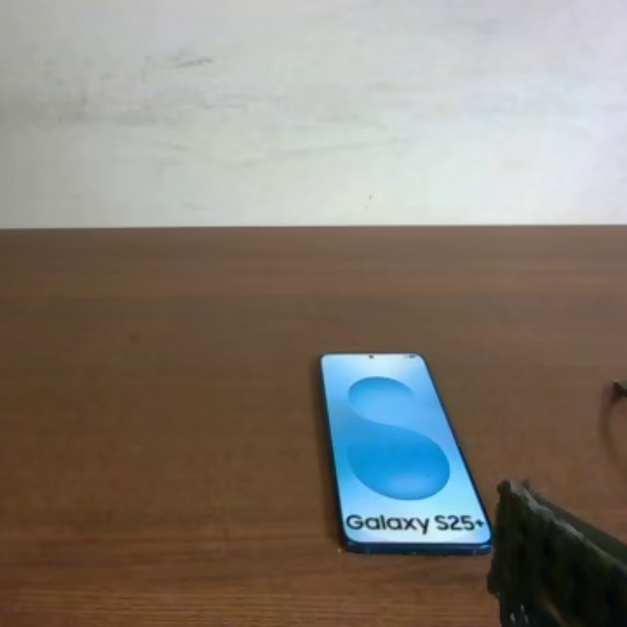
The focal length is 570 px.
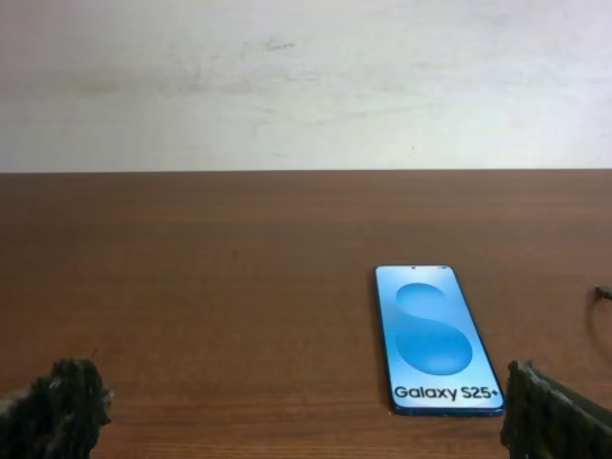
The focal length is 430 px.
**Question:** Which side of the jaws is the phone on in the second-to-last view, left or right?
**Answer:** right

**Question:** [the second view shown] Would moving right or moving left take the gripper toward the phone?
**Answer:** right

